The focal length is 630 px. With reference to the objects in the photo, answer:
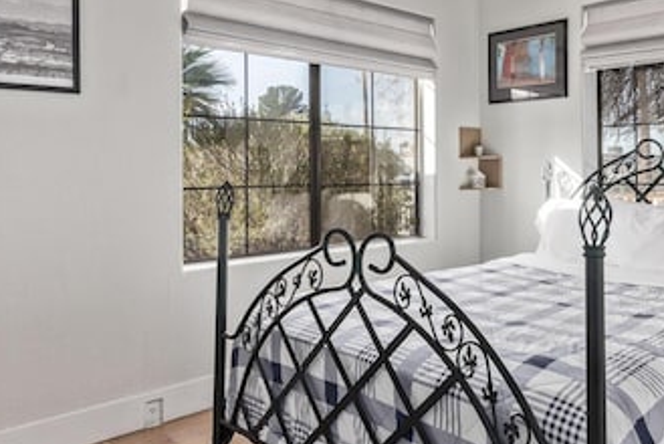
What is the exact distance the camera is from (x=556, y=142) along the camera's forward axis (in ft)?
12.6

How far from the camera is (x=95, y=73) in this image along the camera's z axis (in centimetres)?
294

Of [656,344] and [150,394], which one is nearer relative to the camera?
[656,344]

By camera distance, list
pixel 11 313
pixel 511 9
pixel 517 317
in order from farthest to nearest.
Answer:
pixel 511 9
pixel 11 313
pixel 517 317

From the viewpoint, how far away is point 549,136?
12.8ft

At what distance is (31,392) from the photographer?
290 cm

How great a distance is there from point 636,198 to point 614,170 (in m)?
0.24

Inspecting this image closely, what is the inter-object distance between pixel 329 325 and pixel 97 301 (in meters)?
1.31

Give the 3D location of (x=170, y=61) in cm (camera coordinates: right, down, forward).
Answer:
(-74, -77, 313)

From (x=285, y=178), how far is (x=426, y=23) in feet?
4.80

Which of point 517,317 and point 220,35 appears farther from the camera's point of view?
point 220,35

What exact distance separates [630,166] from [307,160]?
1926 millimetres

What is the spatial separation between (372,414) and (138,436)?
1546 millimetres

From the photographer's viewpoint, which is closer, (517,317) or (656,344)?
(656,344)

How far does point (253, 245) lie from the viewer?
357 cm

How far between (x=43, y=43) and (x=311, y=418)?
1884 millimetres

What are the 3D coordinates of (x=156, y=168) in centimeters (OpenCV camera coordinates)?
(-78, -26, 313)

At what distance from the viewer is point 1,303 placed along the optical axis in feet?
9.21

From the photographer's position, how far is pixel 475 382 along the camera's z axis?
1.61m

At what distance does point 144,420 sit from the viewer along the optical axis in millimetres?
3135

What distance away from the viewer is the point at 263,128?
3564 millimetres

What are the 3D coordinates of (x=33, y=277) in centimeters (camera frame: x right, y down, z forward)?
(-117, 21, 286)

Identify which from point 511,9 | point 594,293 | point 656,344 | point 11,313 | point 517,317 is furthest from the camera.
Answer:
point 511,9
